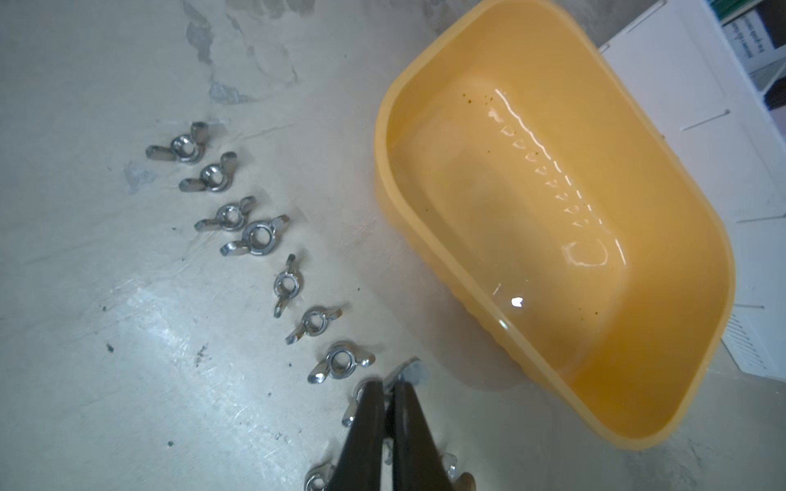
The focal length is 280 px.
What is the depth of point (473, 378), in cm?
20.9
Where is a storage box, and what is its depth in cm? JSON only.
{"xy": [424, 238], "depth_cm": 13.9}
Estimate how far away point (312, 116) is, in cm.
20.0
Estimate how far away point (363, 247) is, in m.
0.199
